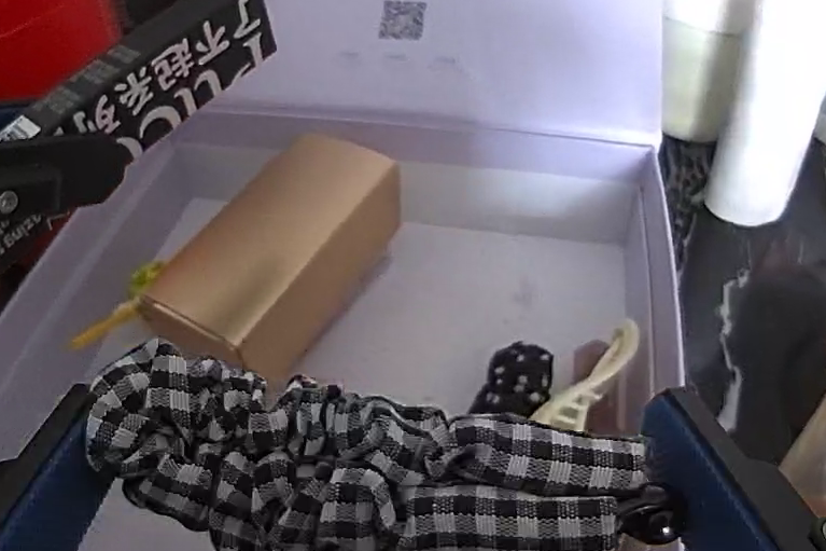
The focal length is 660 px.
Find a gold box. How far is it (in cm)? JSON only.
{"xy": [280, 256], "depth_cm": 21.9}
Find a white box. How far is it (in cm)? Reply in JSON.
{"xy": [651, 293], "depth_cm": 21.7}
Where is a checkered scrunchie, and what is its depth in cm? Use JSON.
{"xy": [365, 483], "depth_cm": 9.3}
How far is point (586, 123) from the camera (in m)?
0.252
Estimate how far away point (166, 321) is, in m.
0.211
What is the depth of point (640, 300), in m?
0.234
